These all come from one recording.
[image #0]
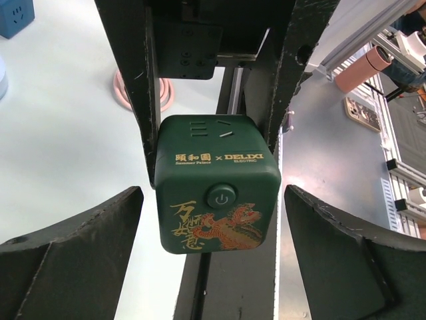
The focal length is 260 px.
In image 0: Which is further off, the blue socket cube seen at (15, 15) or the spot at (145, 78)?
The farther one is the blue socket cube seen at (15, 15).
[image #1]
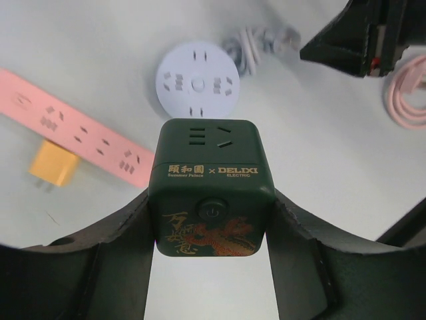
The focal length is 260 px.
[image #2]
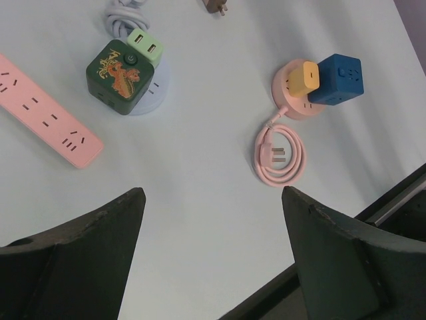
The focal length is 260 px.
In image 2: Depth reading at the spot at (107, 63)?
I'd estimate 10.9 inches.
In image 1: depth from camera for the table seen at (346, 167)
It's roughly 14.6 inches from the lens.
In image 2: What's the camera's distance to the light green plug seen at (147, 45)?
Somewhere near 12.2 inches.
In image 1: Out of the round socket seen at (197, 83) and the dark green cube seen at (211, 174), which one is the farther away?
The farther one is the round socket.
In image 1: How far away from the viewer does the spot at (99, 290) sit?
2.8 inches or so.
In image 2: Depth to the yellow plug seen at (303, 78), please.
15.6 inches or so.
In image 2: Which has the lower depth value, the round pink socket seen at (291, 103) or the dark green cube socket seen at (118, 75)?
That's the dark green cube socket.
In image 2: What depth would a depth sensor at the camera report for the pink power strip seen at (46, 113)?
That's 12.1 inches.
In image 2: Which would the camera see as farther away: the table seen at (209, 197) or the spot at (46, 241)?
The table seen at (209, 197) is more distant.
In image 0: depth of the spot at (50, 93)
Estimated at 14.4 inches.
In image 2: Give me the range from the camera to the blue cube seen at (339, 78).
The blue cube seen at (339, 78) sits about 15.4 inches away.
